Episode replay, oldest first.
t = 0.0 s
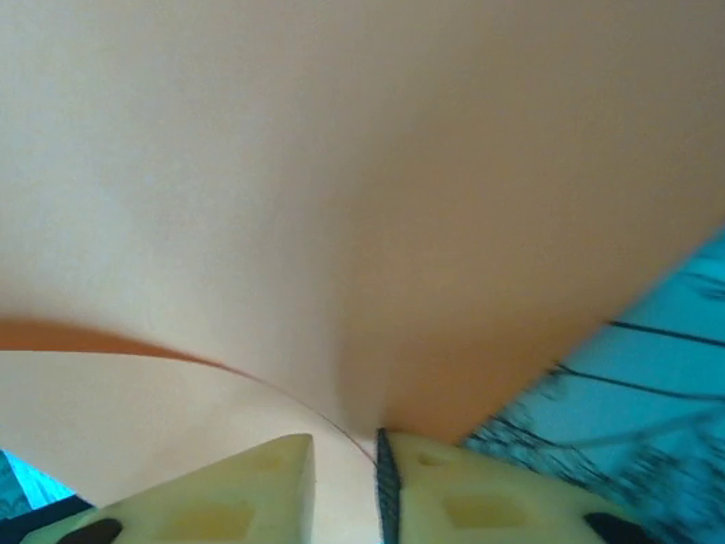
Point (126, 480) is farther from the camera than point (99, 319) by 3 cm.
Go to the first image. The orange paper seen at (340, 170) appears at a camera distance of 7 cm.
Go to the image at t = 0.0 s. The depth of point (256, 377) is 10 cm.
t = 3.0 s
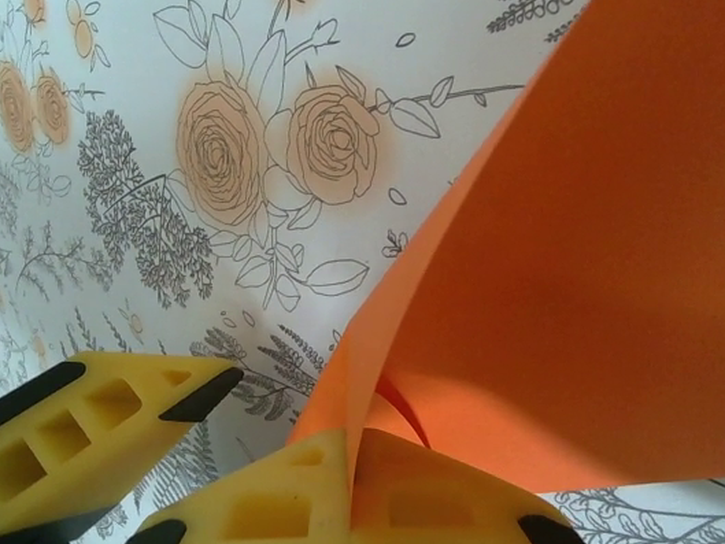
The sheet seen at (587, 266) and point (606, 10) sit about 4 cm from each other.
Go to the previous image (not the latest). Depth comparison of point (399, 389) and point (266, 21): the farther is point (399, 389).
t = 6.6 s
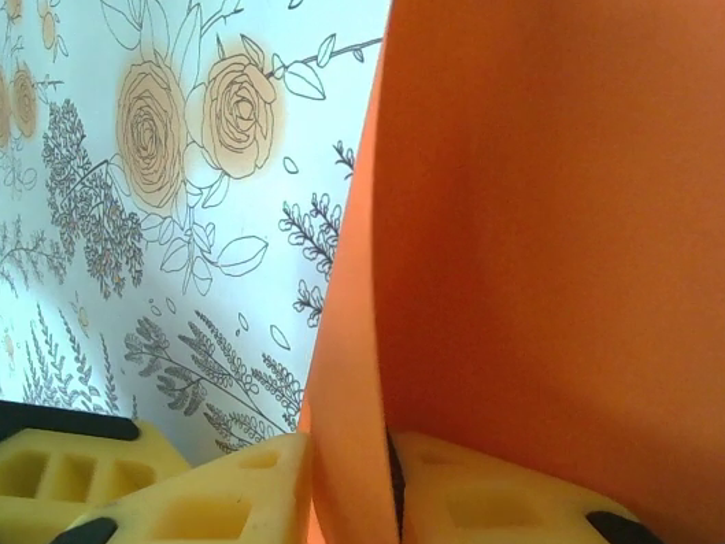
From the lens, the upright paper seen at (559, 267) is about 7 cm away.
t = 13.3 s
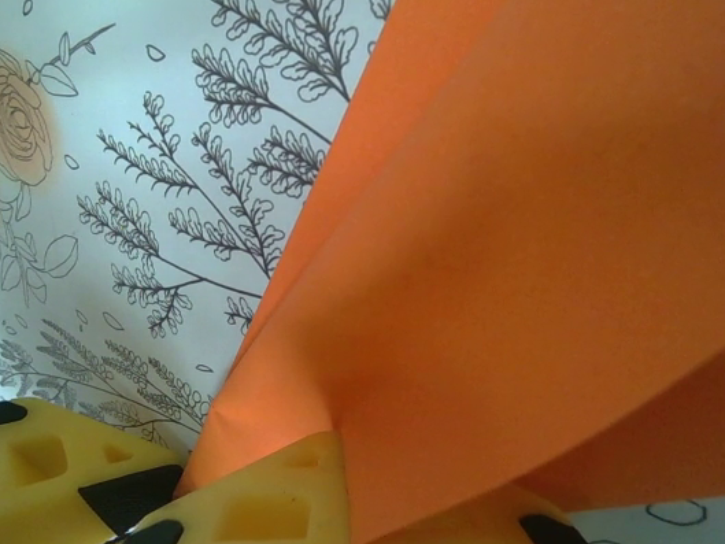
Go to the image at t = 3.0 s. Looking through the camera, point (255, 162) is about 13 cm away.
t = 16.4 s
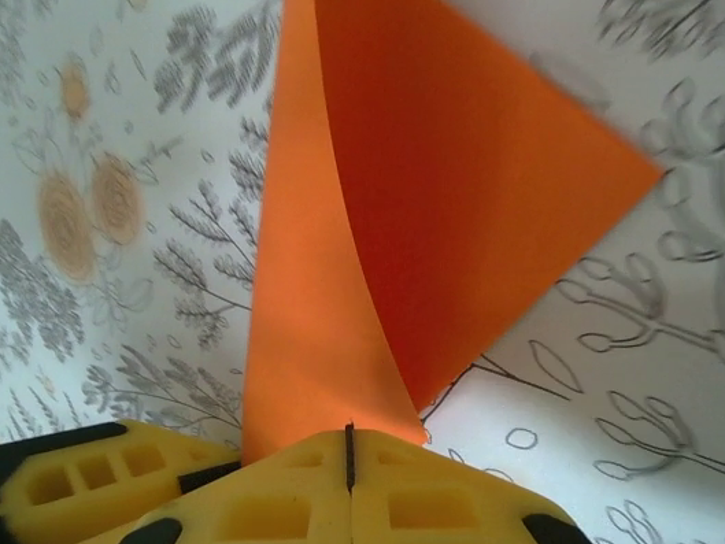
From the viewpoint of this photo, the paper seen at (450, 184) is 9 cm away.
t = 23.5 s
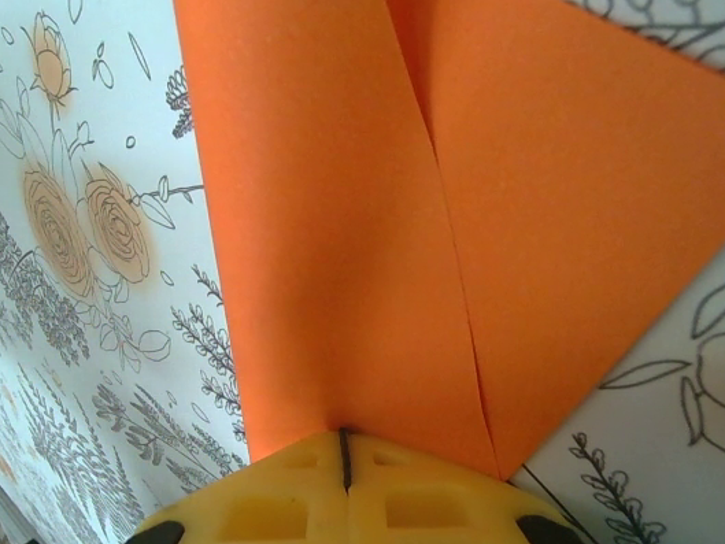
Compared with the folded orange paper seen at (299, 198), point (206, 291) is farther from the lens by 3 cm.
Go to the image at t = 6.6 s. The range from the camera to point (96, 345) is 19 cm.
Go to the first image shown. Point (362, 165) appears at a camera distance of 7 cm.
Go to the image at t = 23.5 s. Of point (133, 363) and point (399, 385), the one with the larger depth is point (133, 363).
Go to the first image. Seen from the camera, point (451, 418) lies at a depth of 8 cm.
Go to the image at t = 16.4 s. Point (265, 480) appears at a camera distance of 7 cm.
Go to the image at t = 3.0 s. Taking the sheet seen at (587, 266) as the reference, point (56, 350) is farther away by 18 cm.
